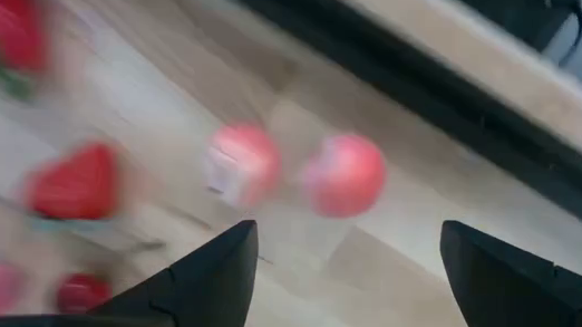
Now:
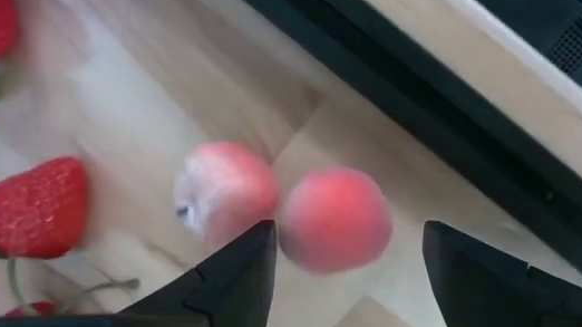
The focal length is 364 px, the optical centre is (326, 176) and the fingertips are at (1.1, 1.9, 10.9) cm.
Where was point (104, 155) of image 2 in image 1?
[125, 139]
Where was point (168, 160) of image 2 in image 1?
[179, 137]
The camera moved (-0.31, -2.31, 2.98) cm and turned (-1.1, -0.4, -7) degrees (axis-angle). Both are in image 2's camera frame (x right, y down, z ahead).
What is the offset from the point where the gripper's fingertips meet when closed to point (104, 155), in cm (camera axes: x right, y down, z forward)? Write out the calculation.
In image 1: (125, 139)
Lens distortion: small
With the camera's turn undone = (125, 139) rotated by (1.1, 0.4, 7) degrees = (134, 108)
Parallax in y = 108 - 155 = -47 px
Pixels from centre = 108 - 176 = -68 px
Depth = (focal length * move down - pixels from centre * move ahead) / parallax = (364 * (-2.31) - (-68) * 2.98) / (-47) = (-840.84 - (-202.64)) / (-47) = -638.2 / (-47) = 13.6 cm
Right of the camera = (x - centre x) * depth / focal length = (104 - 326) * 13.6 / 364 = -8.3 cm
Down from the camera = (y - centre y) * depth / focal length = (155 - 176) * 13.6 / 364 = -0.8 cm
From the fingertips = (right, down, depth) - fingertips = (-8.3, -0.8, 13.6) - (1.1, 1.9, 10.9) = (-9.4, -2.7, 2.7) cm
Would closing now pinch that exact spot? no
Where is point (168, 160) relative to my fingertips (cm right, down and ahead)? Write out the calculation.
In image 1: (179, 137)
Lens distortion: small
With the camera's turn undone = (179, 137) rotated by (1.1, 0.4, 7) degrees = (188, 113)
Parallax in y = 113 - 160 = -47 px
Pixels from centre = 113 - 176 = -63 px
Depth = (focal length * move down - pixels from centre * move ahead) / parallax = (364 * (-2.31) - (-63) * 2.98) / (-47) = (-840.84 - (-187.74)) / (-47) = -653.1 / (-47) = 13.9 cm
Right of the camera = (x - centre x) * depth / focal length = (168 - 326) * 13.9 / 364 = -6.0 cm
Down from the camera = (y - centre y) * depth / focal length = (160 - 176) * 13.9 / 364 = -0.6 cm
From the fingertips = (right, down, depth) - fingertips = (-6.0, -0.6, 13.9) - (1.1, 1.9, 10.9) = (-7.1, -2.5, 3.0) cm
Would closing now pinch that exact spot? no
